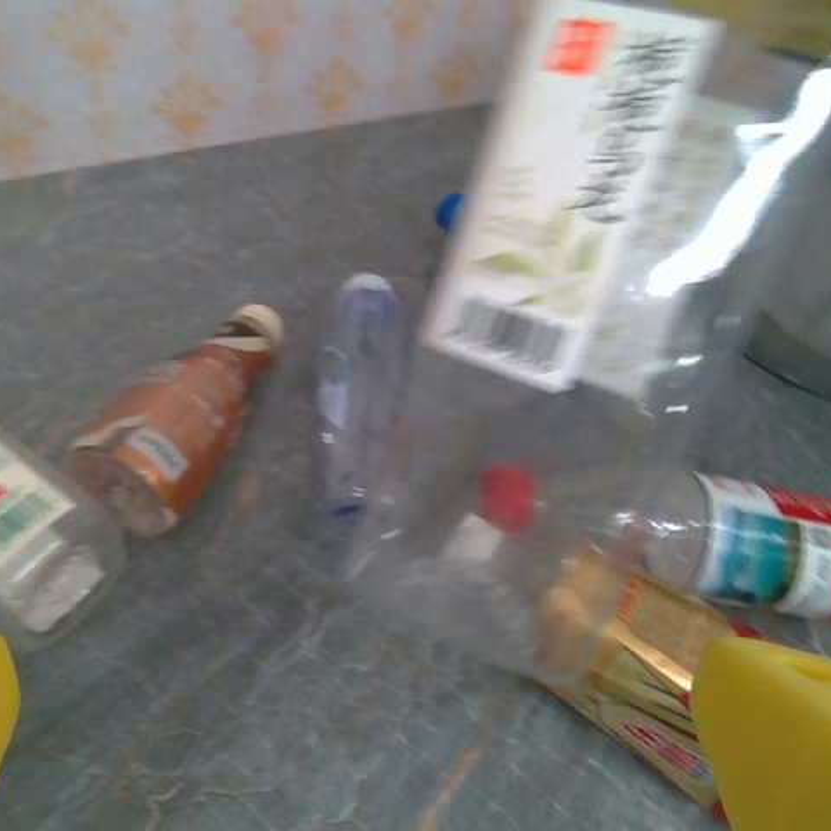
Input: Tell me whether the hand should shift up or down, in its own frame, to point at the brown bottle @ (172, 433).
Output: down
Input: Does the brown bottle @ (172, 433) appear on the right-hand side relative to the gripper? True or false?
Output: False.
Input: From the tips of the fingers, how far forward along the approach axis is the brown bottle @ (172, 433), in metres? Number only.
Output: 0.205
